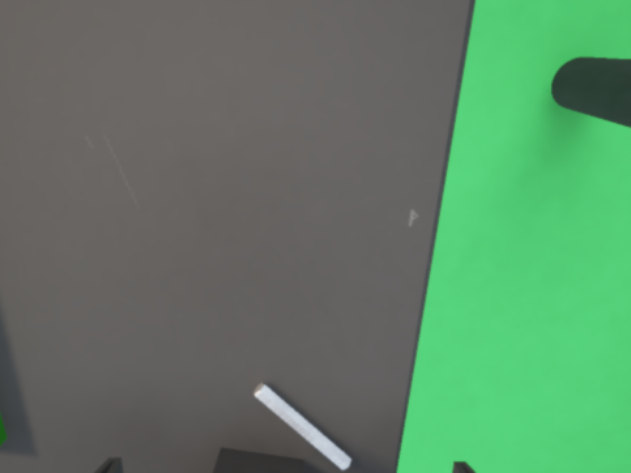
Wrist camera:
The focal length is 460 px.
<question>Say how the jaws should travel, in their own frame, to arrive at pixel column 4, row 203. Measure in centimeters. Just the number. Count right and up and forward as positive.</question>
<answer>(-9.9, +6.5, +5.2)</answer>
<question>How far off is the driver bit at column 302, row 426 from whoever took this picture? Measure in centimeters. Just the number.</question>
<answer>18.0</answer>
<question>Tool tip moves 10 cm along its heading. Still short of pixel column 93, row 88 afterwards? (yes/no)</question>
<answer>no</answer>
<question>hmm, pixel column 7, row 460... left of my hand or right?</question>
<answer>left</answer>
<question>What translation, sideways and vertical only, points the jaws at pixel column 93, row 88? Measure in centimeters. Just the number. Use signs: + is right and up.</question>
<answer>(-5.9, +10.3)</answer>
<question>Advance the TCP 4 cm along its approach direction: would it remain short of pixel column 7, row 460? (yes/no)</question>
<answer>yes</answer>
